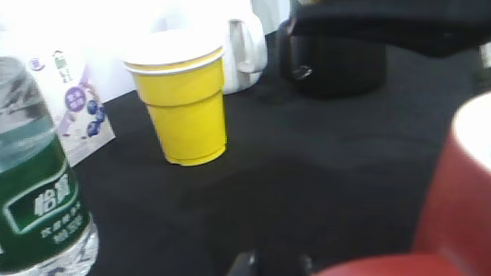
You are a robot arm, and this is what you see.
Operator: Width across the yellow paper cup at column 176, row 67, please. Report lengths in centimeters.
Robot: 5.5 cm
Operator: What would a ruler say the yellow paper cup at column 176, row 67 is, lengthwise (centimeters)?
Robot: 10.0 cm
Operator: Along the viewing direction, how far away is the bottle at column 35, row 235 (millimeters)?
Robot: 212 mm
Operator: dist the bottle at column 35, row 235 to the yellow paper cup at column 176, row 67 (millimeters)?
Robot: 131 mm
